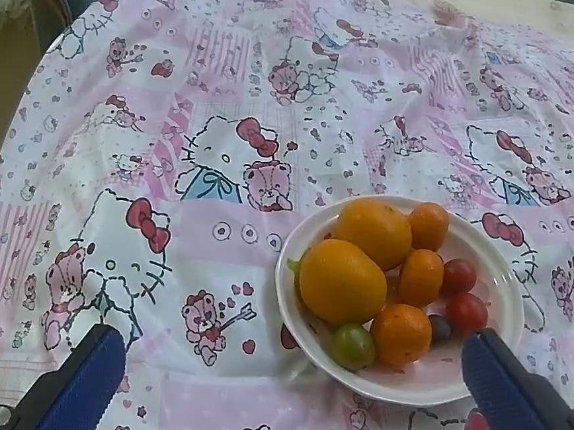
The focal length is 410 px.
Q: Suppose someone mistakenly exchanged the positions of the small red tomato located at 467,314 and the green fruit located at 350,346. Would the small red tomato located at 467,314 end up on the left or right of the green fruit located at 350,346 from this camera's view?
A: left
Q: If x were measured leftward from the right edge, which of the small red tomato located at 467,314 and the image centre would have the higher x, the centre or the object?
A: the centre
